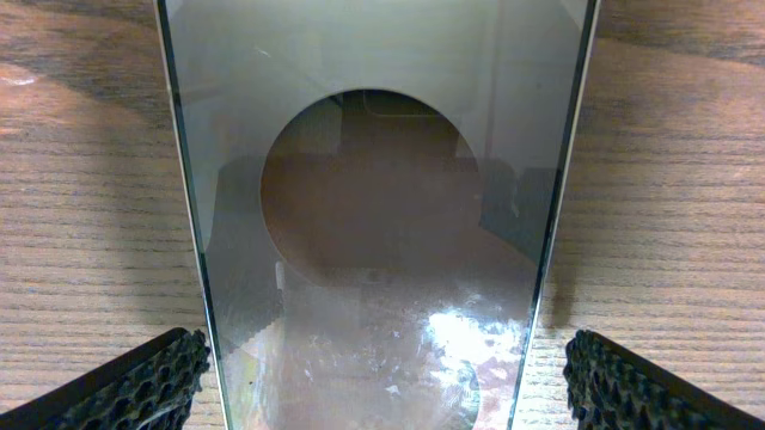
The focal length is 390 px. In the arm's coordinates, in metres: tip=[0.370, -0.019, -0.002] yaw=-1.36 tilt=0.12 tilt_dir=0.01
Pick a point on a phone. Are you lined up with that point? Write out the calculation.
Phone: pixel (377, 179)
Spot straight below the gripper: (381, 338)
Gap right in the image ≈ -0.001 m
Gap up in the image ≈ 0.042 m
Image right, in the arm's axes = (cos(yaw), sin(yaw)) = (cos(-1.36), sin(-1.36)) = (0.209, -0.978)
Image up, in the arm's axes = (-sin(yaw), cos(yaw)) = (0.978, 0.209)
Move = gap right · image right + gap up · image up = -0.001 · (0.209, -0.978) + 0.042 · (0.978, 0.209) = (0.041, 0.010) m
New position = tip + move = (0.370, -0.019) + (0.041, 0.010) = (0.411, -0.009) m
Length of the move = √(0.041² + 0.010²) = 0.042 m
Lined up (within 0.02 m)? 0.042 ≥ 0.02, so no
